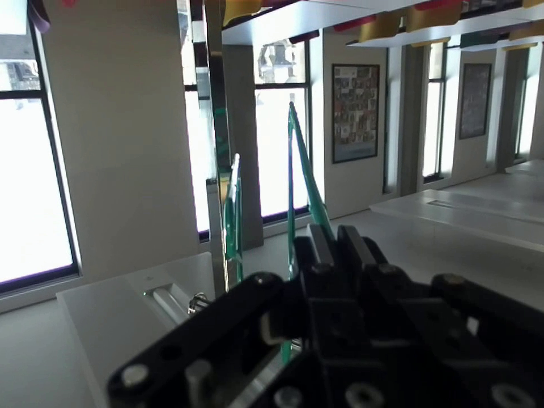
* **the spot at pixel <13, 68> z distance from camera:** 3.07 meters
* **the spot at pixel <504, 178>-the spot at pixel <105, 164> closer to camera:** the spot at pixel <105, 164>
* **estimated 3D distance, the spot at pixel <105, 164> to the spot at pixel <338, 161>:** 2.93 meters
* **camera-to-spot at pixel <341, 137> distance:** 5.06 meters
